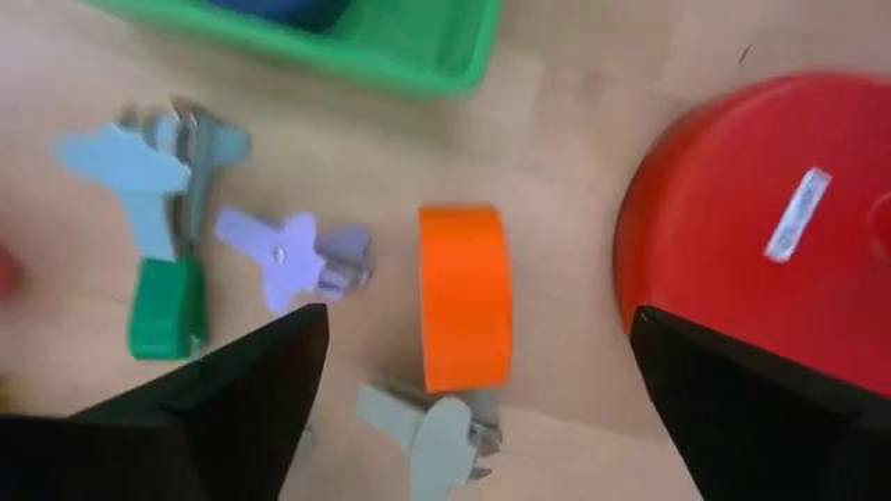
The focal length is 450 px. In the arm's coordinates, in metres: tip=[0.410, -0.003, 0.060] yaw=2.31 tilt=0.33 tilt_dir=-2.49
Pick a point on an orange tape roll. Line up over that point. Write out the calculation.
Orange tape roll: at (465, 263)
Spot straight below the gripper: (479, 315)
Gap right in the picture: about -0.004 m
Gap up in the picture: about 0.015 m
Picture right, in the arm's axes = (cos(yaw), sin(yaw)) = (cos(2.31), sin(2.31)) = (-0.674, 0.739)
Picture up, in the arm's axes = (-sin(yaw), cos(yaw)) = (-0.739, -0.674)
Move = gap right * picture right + gap up * picture up = -0.004 * (-0.674, 0.739) + 0.015 * (-0.739, -0.674) = (-0.008, -0.013) m
Goal = tip + move = (0.410, -0.003) + (-0.008, -0.013) = (0.402, -0.016) m
Distance to move = sqrt((-0.008)^2 + (-0.013)^2) = 0.015 m
Lined up before moving (within 0.02 m)? 0.015 < 0.02, so yes
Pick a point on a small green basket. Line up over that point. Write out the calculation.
Small green basket: at (409, 46)
Spot straight below the gripper: (479, 315)
Gap right in the picture: about -0.022 m
Gap up in the picture: about 0.097 m
Picture right, in the arm's axes = (cos(yaw), sin(yaw)) = (cos(2.31), sin(2.31)) = (-0.674, 0.739)
Picture up, in the arm's axes = (-sin(yaw), cos(yaw)) = (-0.739, -0.674)
Move = gap right * picture right + gap up * picture up = -0.022 * (-0.674, 0.739) + 0.097 * (-0.739, -0.674) = (-0.057, -0.082) m
Goal = tip + move = (0.410, -0.003) + (-0.057, -0.082) = (0.353, -0.085) m
Distance to move = sqrt((-0.057)^2 + (-0.082)^2) = 0.100 m
Lined up before moving (within 0.02 m)? 0.100 >= 0.02, so no
